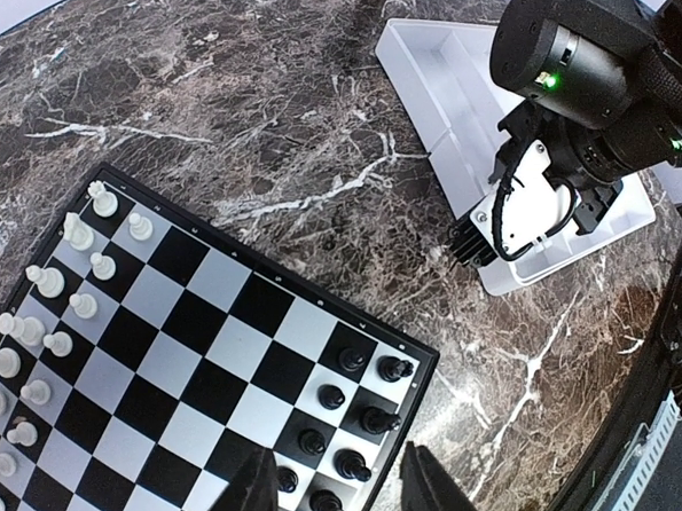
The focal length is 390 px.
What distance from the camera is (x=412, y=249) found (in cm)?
30.5

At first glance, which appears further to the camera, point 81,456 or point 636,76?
point 81,456

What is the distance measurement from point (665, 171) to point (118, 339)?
30.01 inches

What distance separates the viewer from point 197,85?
0.303 metres

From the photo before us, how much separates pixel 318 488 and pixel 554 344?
238mm

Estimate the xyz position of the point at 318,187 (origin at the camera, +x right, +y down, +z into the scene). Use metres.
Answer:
(-0.018, -0.053, 0.301)

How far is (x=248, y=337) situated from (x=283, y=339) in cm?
2.3

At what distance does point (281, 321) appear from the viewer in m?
0.247

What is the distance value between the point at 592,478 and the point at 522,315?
187mm

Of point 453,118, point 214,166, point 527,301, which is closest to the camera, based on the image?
point 214,166

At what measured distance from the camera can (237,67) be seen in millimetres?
319

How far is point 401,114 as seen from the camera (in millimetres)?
347

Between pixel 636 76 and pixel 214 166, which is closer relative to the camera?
pixel 636 76

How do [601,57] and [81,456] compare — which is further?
[81,456]

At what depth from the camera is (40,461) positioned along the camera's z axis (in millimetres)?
175

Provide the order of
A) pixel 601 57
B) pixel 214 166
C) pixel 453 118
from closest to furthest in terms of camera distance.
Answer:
pixel 601 57, pixel 214 166, pixel 453 118

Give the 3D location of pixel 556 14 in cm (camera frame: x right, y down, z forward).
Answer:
(9.0, -10.0, 12.6)

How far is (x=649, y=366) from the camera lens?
34.3 centimetres

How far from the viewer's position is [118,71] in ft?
0.944

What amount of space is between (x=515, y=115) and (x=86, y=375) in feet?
1.074

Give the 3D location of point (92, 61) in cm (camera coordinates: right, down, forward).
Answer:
(-23.0, -18.2, 28.4)

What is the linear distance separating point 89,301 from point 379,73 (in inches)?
12.61

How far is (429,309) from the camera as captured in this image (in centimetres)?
29.3
